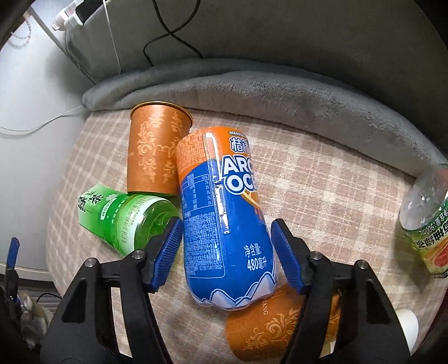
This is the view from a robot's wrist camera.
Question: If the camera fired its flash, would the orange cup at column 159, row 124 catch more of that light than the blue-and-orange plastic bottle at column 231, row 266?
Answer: no

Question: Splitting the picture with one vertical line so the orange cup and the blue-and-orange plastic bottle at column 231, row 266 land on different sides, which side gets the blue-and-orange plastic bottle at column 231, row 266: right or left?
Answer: right

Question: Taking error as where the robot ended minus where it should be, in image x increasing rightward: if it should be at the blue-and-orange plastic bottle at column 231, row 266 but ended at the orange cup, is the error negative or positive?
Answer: negative

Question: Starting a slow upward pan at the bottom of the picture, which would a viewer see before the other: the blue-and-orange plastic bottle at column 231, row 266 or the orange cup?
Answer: the blue-and-orange plastic bottle

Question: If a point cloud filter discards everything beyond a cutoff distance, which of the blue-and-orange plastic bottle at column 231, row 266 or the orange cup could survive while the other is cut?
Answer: the blue-and-orange plastic bottle

